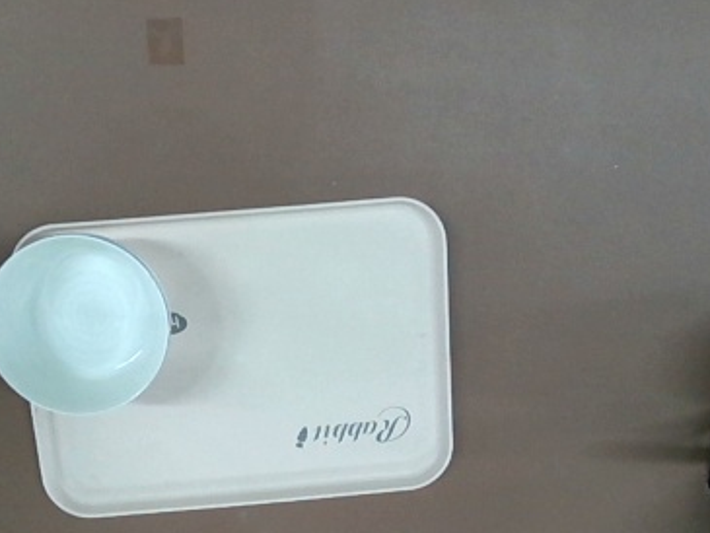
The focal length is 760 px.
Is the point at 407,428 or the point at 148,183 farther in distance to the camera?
the point at 407,428

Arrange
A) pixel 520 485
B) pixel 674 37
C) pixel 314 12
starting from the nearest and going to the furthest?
pixel 314 12, pixel 674 37, pixel 520 485

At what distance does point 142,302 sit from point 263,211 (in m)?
0.105

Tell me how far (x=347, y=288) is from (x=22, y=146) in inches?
9.69

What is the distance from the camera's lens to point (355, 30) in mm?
520

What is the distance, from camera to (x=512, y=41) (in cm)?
53.5

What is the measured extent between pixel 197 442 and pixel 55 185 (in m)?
0.212

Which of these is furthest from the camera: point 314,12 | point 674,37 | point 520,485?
point 520,485

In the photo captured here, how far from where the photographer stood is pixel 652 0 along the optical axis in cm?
54.4

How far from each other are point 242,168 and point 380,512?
28.1cm

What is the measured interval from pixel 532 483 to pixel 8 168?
1.481 feet

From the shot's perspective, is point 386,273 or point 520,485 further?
point 520,485

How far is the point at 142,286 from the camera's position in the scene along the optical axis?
50.1cm

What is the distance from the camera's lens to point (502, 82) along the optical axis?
539 millimetres

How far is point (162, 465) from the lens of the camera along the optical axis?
0.548 m

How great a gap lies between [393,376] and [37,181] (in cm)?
28.9

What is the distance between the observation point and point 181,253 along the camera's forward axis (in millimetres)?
526

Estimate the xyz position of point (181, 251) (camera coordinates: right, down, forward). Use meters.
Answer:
(-0.123, -0.010, 0.526)

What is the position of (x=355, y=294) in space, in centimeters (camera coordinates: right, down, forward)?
(-0.1, 2.1, 54.6)

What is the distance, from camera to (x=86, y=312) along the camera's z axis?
1.670 ft

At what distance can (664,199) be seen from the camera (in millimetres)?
567

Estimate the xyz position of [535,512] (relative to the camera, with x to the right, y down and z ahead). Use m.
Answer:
(0.140, 0.193, 0.594)

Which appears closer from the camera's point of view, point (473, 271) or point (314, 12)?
point (314, 12)
